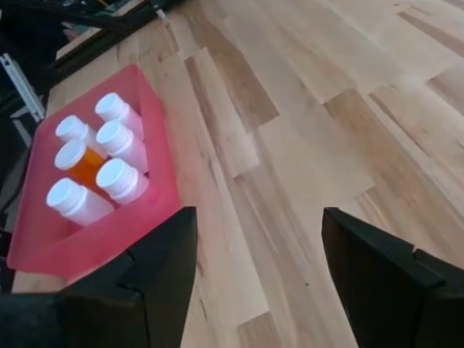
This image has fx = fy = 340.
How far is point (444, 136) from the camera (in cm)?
28.9
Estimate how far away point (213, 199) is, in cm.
36.5
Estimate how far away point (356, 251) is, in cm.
8.2
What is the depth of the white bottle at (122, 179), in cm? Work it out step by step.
Real size ≈ 3.7 cm
Edge pixels: (109, 194), (134, 167)
Size in pixels = √((134 - 109)² + (194 - 167)²) = 37 px
Distance from the camera = focal length × real size / size in pixels = 340 × 3.7 / 37 = 34.0 cm
